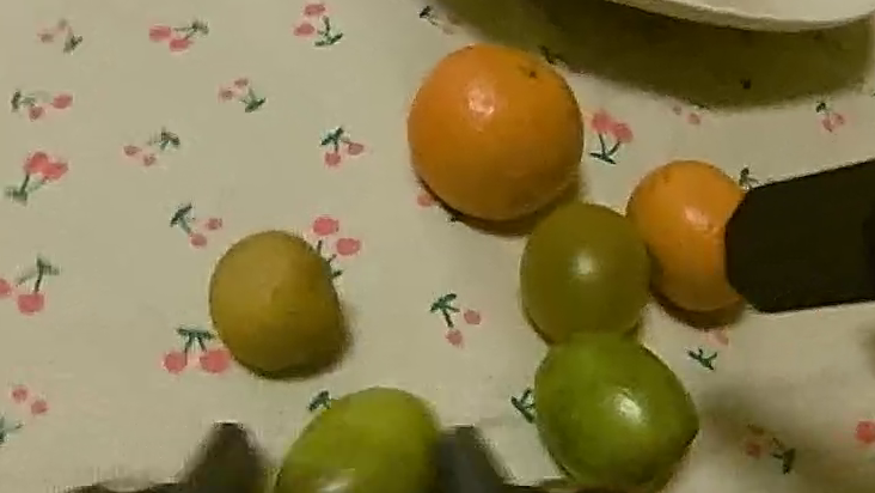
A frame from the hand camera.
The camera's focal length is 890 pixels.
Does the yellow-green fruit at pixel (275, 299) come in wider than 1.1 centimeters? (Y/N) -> Y
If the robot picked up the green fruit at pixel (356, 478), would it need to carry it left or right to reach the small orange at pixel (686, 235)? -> right
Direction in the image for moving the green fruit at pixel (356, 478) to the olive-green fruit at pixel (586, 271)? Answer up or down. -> up
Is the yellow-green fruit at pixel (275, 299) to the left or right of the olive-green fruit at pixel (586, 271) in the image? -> left
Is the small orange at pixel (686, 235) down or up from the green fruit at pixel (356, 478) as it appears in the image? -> up
